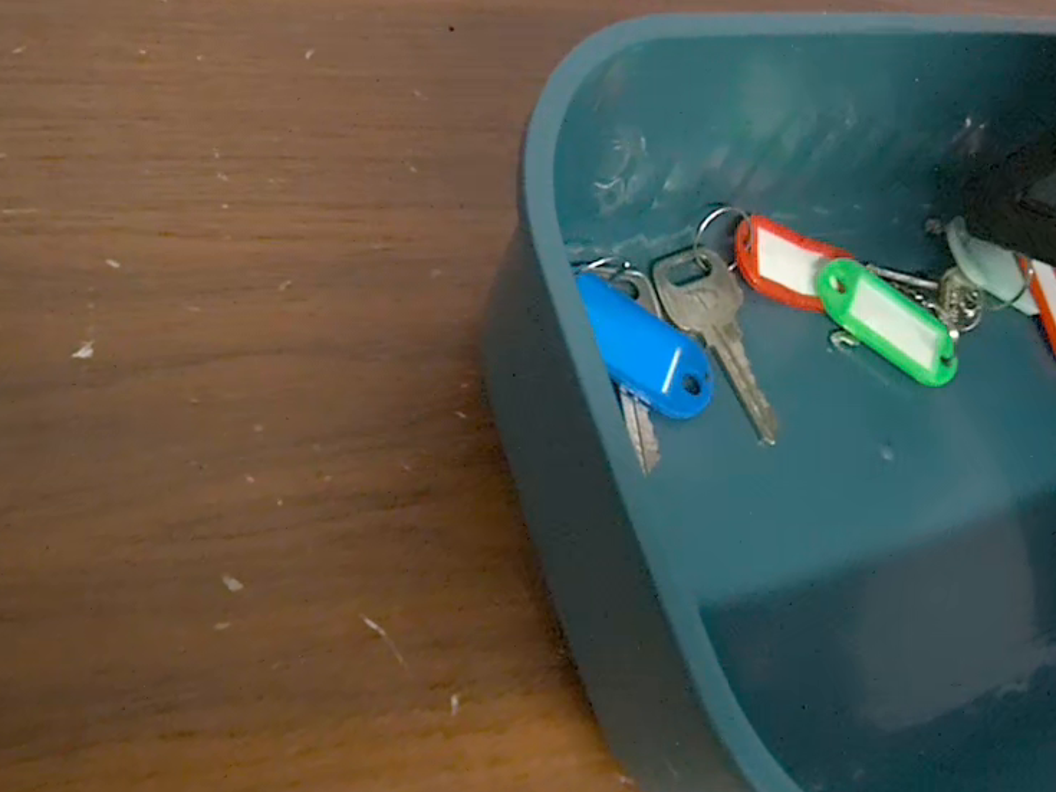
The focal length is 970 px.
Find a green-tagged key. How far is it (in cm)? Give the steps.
Pixel: (864, 304)
Endpoints: (818, 273), (956, 370)
Apparent size = √((956 − 818)² + (370 − 273)²) = 169 px
Real size ≈ 5.1 cm
Distance from the camera = focal length × real size ÷ apparent size = 970 × 5.1 ÷ 169 = 29.3 cm
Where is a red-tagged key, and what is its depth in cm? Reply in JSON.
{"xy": [777, 262], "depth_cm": 27.4}
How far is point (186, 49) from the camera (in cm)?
23.4
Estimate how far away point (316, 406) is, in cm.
21.2
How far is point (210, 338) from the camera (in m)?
0.208
